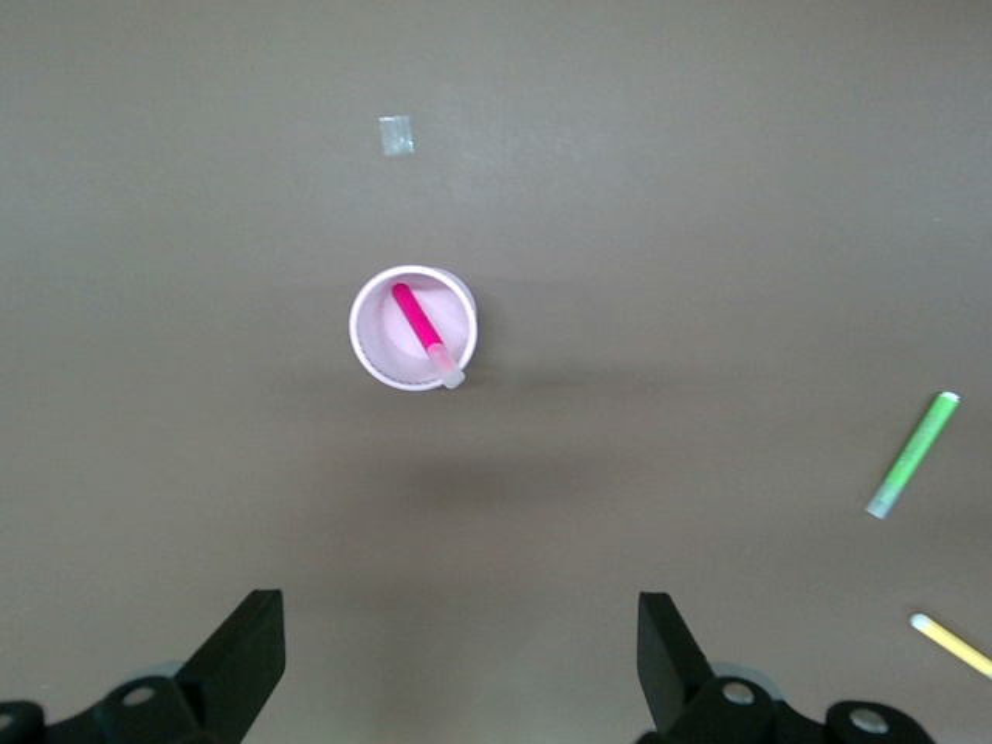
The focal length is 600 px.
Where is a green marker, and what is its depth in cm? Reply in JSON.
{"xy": [941, 406], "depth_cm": 54.1}
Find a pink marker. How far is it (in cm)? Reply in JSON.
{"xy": [453, 375], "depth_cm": 42.7}
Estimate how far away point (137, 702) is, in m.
0.10
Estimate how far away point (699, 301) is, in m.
0.53
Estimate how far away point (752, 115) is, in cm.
49.4
